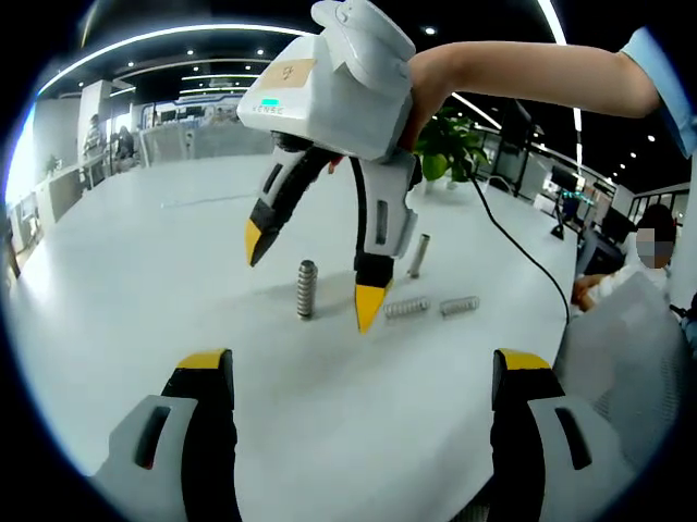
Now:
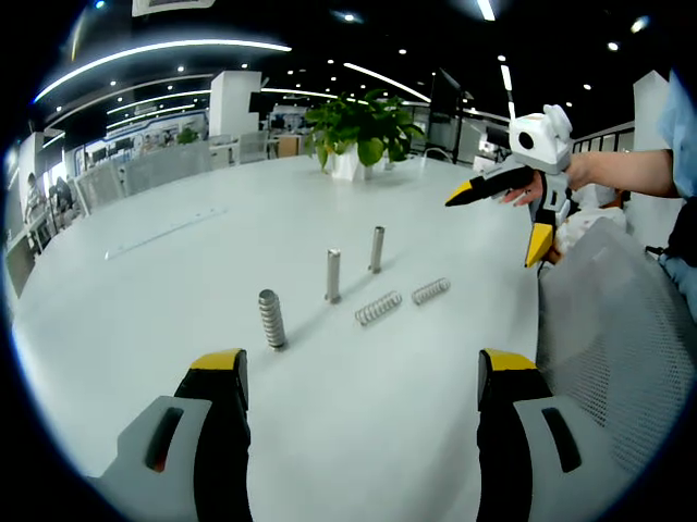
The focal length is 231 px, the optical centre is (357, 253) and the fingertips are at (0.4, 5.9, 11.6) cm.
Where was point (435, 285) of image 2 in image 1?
[464, 301]
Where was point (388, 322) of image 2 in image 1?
[412, 324]
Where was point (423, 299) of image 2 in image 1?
[450, 311]
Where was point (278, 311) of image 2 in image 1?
[314, 282]
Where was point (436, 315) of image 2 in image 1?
[459, 330]
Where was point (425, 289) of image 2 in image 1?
[454, 302]
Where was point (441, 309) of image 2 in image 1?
[466, 325]
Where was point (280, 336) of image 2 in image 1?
[309, 306]
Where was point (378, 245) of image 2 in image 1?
[421, 251]
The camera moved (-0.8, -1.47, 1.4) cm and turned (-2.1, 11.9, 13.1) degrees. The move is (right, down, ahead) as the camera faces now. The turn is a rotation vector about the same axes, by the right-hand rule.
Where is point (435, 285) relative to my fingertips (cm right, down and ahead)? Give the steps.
Same point in image 1: (464, 301)
Lens distortion: too large to triangulate
Depth ≈ 25.5 cm
Right of the camera ≈ 8.9 cm
Down from the camera ≈ 3.7 cm
From the fingertips = (right, down, depth) - fingertips = (8.9, 3.7, 25.5) - (0.4, 5.9, 11.6) = (8.5, -2.2, 13.9) cm
Between the fingers? no
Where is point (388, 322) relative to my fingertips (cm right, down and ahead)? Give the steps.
Same point in image 1: (412, 324)
Lens distortion: small
Corrected for the turn = (412, 324) rotated by (2.1, -11.9, -13.1) degrees = (376, 304)
Disparity in y = 304 - 322 = -18 px
Pixels from centre = 304 - 253 = 51 px
Depth = (focal length · move down - pixels from centre · move ahead) / disparity = (231 · (-1.47) - 51 · 1.4) / (-18) = (-339.57 - 71.4) / (-18) = -410.97 / (-18) = 22.8 cm
Right of the camera ≈ 3.1 cm
Down from the camera ≈ 7.1 cm
From the fingertips = (right, down, depth) - fingertips = (3.1, 7.1, 22.8) - (0.4, 5.9, 11.6) = (2.7, 1.2, 11.2) cm
Between the fingers? no
